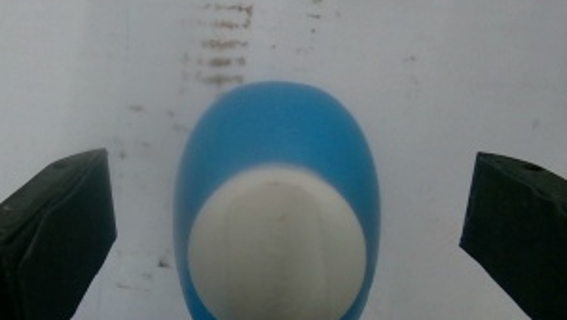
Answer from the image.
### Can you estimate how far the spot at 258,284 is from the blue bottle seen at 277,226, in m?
0.012 m

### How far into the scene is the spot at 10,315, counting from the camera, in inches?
2.4 in

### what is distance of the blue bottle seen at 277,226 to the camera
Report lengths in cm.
6.9 cm

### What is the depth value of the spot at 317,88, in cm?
25.9 cm

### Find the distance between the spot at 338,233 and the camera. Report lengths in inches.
2.8 in

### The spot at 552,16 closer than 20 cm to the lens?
No

